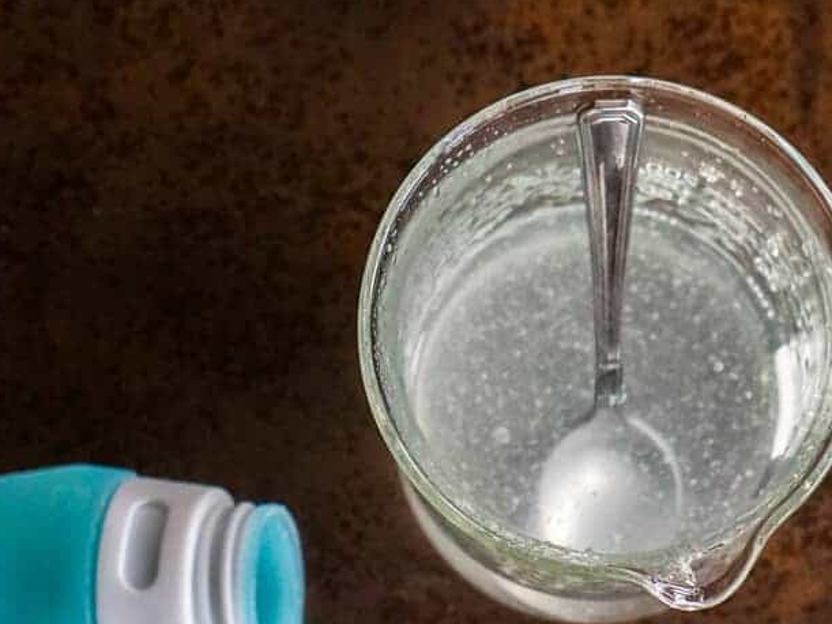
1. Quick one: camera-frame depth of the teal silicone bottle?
Close to 431 mm.
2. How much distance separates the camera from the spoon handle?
Estimated at 407 mm.
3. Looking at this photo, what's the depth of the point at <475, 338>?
The point at <475, 338> sits about 443 mm away.
